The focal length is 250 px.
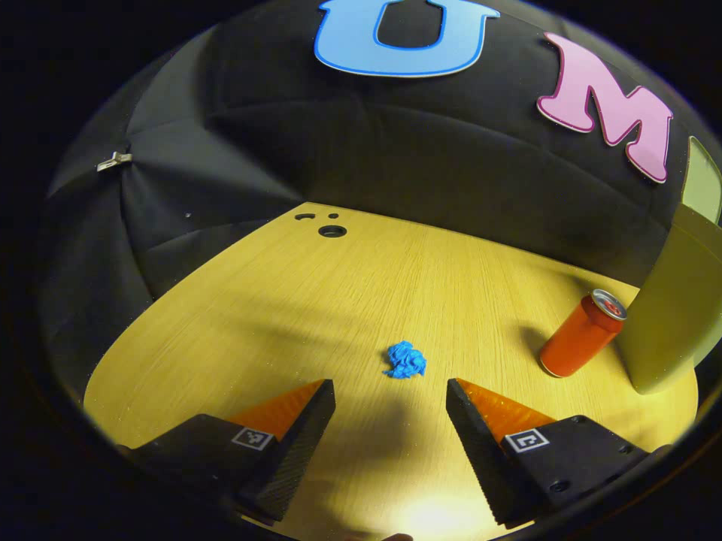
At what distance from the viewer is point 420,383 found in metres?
0.193

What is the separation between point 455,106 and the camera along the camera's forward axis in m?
0.285

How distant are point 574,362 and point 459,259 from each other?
0.277 m

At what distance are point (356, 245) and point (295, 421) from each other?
1.156ft

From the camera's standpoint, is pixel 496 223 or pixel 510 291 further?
pixel 496 223

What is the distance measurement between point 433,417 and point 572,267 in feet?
1.807

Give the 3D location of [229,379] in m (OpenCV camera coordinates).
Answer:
(-0.124, 0.110, 0.176)

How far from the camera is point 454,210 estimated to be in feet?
1.464

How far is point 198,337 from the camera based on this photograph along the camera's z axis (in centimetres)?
21.0

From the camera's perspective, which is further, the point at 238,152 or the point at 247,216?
the point at 247,216

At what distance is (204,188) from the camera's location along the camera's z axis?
463 mm

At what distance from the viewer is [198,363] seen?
0.596 feet

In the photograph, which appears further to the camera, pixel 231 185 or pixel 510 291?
pixel 231 185

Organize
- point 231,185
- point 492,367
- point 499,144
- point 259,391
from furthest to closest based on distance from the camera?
point 231,185 → point 499,144 → point 492,367 → point 259,391

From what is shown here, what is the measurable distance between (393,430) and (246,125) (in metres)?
0.626

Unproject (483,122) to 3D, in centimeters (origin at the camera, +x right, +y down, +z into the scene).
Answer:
(19.3, -28.3, 28.8)

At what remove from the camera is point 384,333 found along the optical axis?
0.247 m

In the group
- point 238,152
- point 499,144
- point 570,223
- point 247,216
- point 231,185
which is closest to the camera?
point 499,144

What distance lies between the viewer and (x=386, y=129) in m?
0.357

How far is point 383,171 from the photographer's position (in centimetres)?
43.0

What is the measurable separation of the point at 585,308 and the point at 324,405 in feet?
0.843

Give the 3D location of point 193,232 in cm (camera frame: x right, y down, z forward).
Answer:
(-44.1, -11.4, 51.3)

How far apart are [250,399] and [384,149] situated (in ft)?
1.511
